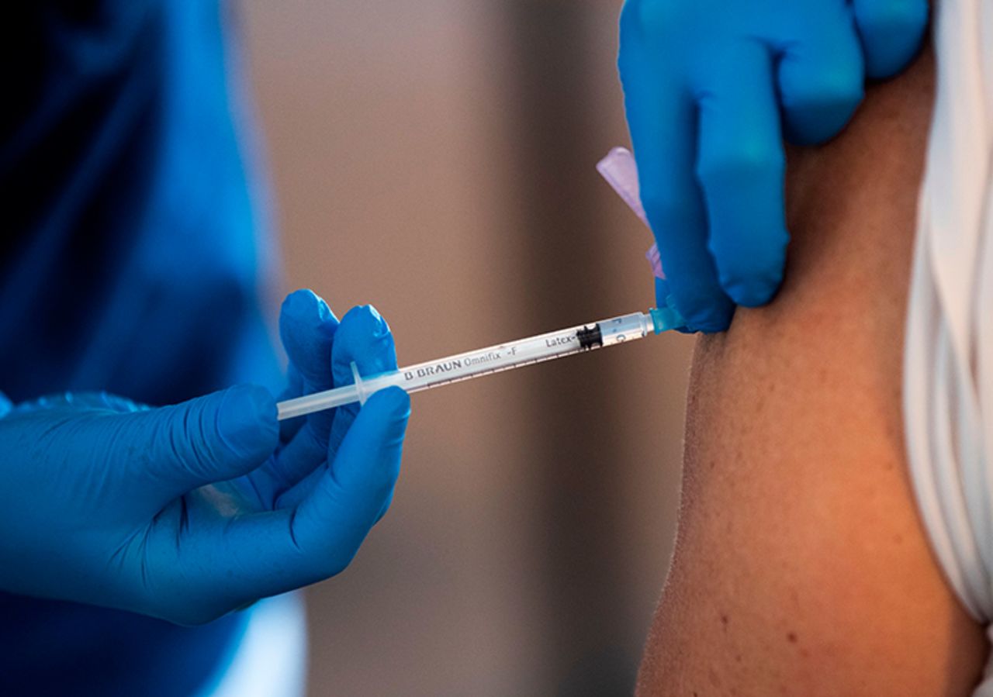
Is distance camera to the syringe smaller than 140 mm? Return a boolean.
False
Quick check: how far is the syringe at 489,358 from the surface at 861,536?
About 113 mm
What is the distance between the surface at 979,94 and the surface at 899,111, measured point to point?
About 23 mm
